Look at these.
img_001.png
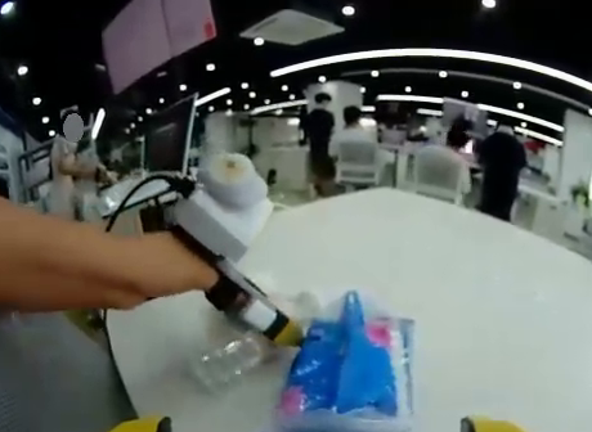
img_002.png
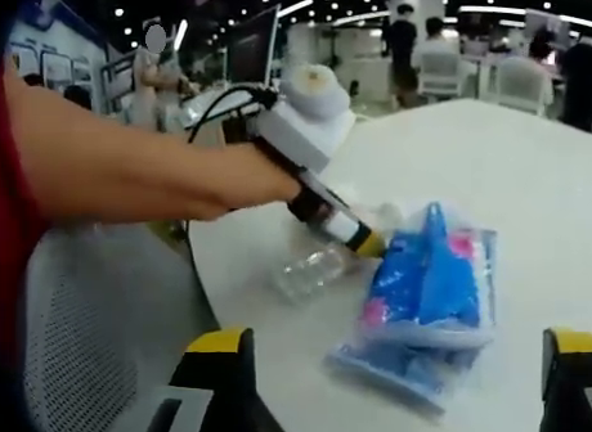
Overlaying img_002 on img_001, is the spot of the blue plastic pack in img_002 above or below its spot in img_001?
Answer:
Above
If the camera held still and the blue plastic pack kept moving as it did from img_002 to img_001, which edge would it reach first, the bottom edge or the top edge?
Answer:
The bottom edge
